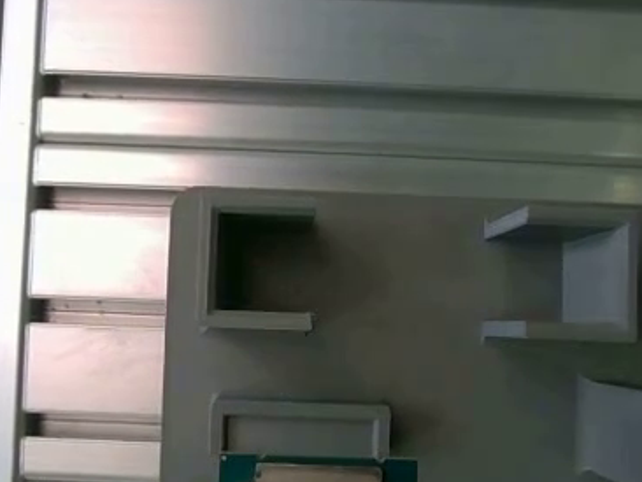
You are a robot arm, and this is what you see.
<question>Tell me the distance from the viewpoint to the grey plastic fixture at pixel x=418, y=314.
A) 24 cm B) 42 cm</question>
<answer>A</answer>
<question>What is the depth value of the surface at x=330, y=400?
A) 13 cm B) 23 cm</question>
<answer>B</answer>
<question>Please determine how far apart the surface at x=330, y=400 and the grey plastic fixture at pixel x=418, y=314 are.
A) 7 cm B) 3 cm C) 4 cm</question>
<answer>C</answer>
